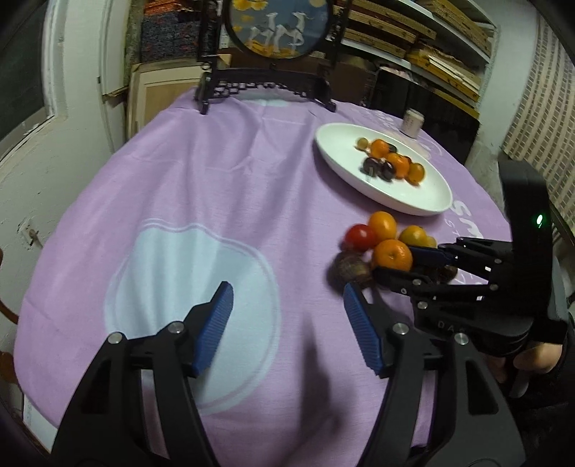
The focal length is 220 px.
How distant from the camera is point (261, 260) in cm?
18.4

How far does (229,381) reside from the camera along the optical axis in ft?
0.368

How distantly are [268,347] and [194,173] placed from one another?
219 millimetres

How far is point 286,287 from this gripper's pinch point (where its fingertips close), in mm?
44

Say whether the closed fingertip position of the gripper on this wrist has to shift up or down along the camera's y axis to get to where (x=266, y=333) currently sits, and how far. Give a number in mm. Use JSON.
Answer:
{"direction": "down", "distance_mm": 40}

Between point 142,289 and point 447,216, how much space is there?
0.430 metres

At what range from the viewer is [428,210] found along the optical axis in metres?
0.243

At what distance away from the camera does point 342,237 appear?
0.742 ft

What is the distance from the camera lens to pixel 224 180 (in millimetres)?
256

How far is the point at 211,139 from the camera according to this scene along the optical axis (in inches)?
13.09

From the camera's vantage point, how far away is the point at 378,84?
40.07 inches

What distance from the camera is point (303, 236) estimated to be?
21.2 cm

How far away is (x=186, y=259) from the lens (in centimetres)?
17.2

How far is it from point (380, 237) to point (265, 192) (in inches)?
5.33

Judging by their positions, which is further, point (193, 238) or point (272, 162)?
point (272, 162)

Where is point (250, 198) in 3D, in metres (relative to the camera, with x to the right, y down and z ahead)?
(-0.041, -0.033, 0.241)

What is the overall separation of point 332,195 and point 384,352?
0.231 m

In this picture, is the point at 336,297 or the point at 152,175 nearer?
the point at 336,297

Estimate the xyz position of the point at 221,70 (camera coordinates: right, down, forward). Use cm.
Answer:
(-16.1, -38.7, 42.5)

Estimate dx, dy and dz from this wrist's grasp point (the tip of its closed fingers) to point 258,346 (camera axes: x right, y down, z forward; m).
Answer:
(-0.020, 0.047, 0.004)

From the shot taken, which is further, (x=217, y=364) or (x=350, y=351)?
(x=350, y=351)

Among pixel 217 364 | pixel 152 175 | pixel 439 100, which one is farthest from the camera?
pixel 439 100

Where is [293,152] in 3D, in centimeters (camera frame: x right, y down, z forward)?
(0.9, -11.7, 33.0)

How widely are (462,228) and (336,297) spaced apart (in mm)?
296

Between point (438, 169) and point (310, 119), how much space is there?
1.131 ft

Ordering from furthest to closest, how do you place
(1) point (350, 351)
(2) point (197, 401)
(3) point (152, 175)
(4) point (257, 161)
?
(4) point (257, 161)
(3) point (152, 175)
(1) point (350, 351)
(2) point (197, 401)

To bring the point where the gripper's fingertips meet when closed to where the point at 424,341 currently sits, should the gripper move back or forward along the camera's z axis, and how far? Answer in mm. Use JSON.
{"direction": "back", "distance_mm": 63}
